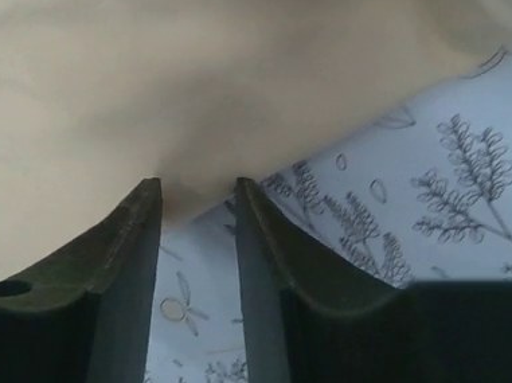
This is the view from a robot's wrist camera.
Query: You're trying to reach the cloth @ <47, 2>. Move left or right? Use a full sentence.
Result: Measured against the claw, the cloth @ <47, 2> lies left.
